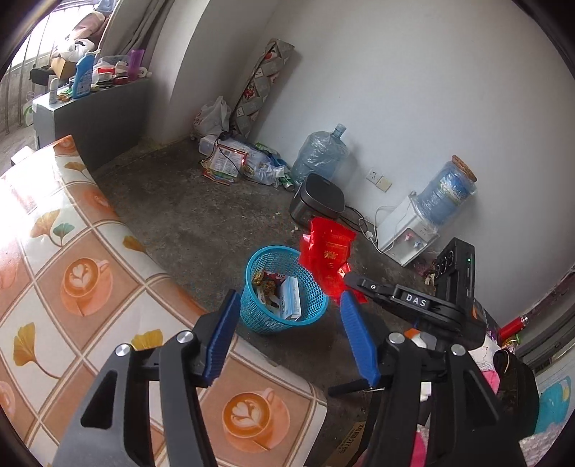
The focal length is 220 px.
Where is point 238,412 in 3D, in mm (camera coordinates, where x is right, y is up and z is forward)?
(-42, -145, 143)

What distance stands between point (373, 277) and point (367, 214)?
0.57 meters

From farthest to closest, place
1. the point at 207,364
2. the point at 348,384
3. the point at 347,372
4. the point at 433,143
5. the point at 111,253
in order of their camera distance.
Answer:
the point at 433,143
the point at 347,372
the point at 348,384
the point at 111,253
the point at 207,364

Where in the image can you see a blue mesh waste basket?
[316, 294]

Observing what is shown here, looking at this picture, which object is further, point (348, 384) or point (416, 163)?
point (416, 163)

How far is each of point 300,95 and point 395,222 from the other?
1046mm

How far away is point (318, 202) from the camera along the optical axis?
1013mm

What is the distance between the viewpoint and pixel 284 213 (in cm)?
116.2

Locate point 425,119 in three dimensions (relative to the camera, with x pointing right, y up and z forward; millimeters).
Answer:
(864, 769, 1031)

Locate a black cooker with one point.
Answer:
(318, 198)

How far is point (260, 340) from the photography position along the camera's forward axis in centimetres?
67.5

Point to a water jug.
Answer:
(319, 154)

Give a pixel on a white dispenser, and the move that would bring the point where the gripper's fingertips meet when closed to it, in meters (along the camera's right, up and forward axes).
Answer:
(406, 230), offset (0.745, 0.108, 1.116)

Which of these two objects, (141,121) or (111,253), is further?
(141,121)

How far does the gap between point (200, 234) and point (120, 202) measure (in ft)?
1.28

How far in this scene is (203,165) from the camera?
1097mm

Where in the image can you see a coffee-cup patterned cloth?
(72, 251)

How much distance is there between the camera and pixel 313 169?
124.9cm

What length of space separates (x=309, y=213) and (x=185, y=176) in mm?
649

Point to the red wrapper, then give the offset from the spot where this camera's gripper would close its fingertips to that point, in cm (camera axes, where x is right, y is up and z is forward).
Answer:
(329, 251), offset (5.1, 2.3, 13.2)

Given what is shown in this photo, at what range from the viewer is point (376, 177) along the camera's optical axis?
137.9 cm

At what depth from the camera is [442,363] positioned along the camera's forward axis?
62mm

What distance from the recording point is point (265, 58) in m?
0.97
